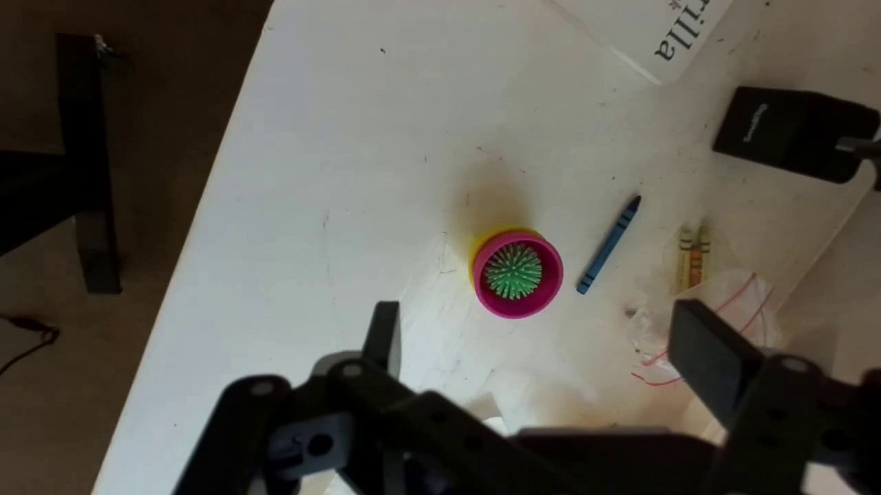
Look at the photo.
Question: The pink bowl width?
Answer: Roughly 59 mm.

Question: Report the depth value at the pink bowl.
Answer: Roughly 340 mm.

